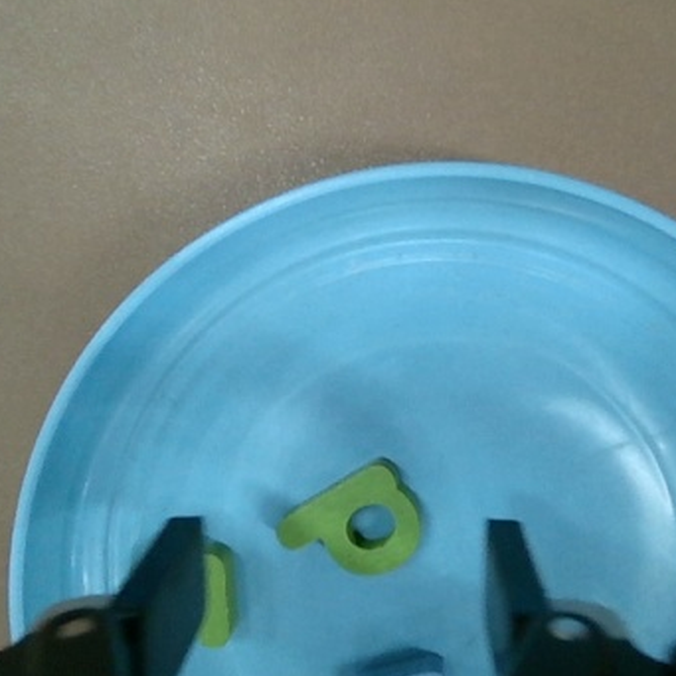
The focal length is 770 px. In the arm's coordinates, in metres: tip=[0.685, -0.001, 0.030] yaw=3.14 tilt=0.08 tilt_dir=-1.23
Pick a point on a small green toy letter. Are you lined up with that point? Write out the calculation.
Small green toy letter: at (364, 516)
Spot straight below the gripper: (349, 548)
Gap right in the image: about 0.004 m
Gap up in the image: about 0.005 m
Image right, in the arm's axes = (cos(yaw), sin(yaw)) = (cos(3.14), sin(3.14)) = (-1.000, 0.002)
Image up, in the arm's axes = (-sin(yaw), cos(yaw)) = (-0.002, -1.000)
Move = gap right * image right + gap up * image up = 0.004 * (-1.000, 0.002) + 0.005 * (-0.002, -1.000) = (-0.004, -0.005) m
Goal = tip + move = (0.685, -0.001) + (-0.004, -0.005) = (0.681, -0.006) m
Distance to move = sqrt((-0.004)^2 + (-0.005)^2) = 0.006 m
Lined up (within 0.02 m)? 0.006 < 0.02, so yes
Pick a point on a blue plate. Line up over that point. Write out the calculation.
Blue plate: at (566, 368)
Spot straight below the gripper: (349, 548)
Gap right in the image: about 0.054 m
Gap up in the image: about 0.042 m
Image right, in the arm's axes = (cos(yaw), sin(yaw)) = (cos(3.14), sin(3.14)) = (-1.000, 0.002)
Image up, in the arm's axes = (-sin(yaw), cos(yaw)) = (-0.002, -1.000)
Move = gap right * image right + gap up * image up = 0.054 * (-1.000, 0.002) + 0.042 * (-0.002, -1.000) = (-0.054, -0.042) m
Goal = tip + move = (0.685, -0.001) + (-0.054, -0.042) = (0.631, -0.043) m
Distance to move = sqrt((-0.054)^2 + (-0.042)^2) = 0.068 m
Lined up to begin with (within 0.02 m)? 0.068 >= 0.02, so no
